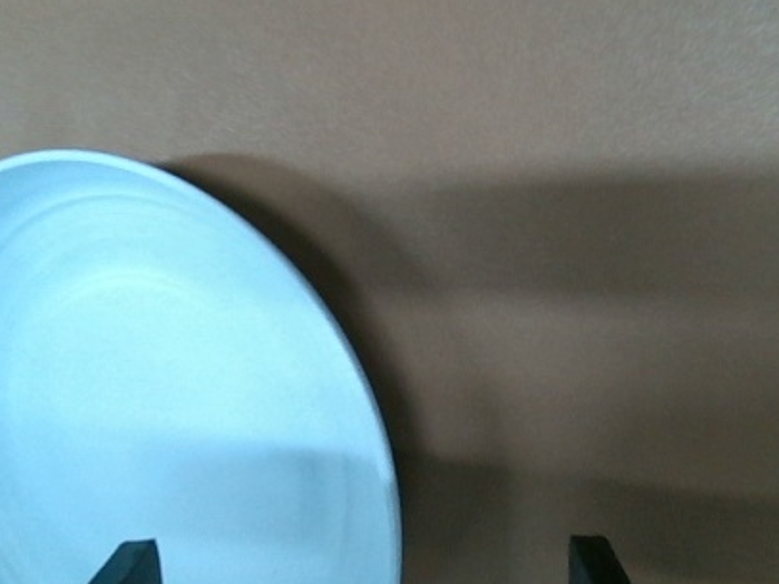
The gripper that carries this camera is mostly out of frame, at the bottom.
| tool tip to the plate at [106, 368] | 13 cm |
